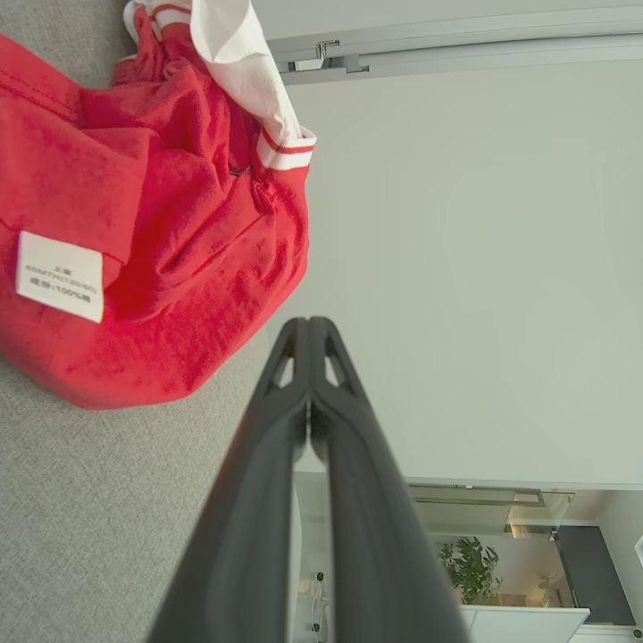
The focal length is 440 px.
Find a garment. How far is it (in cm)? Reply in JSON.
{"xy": [79, 197], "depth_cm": 14.0}
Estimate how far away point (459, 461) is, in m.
1.024
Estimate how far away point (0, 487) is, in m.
0.148
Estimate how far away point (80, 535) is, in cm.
18.3
